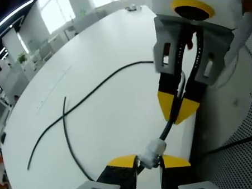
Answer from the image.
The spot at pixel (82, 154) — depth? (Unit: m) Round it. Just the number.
0.23
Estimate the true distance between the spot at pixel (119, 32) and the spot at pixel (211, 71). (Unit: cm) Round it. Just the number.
69
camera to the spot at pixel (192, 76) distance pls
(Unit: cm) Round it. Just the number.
11
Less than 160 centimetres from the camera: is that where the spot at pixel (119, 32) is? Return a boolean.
True
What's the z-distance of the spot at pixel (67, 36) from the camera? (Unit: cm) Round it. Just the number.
276
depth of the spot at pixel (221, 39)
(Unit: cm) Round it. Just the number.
7
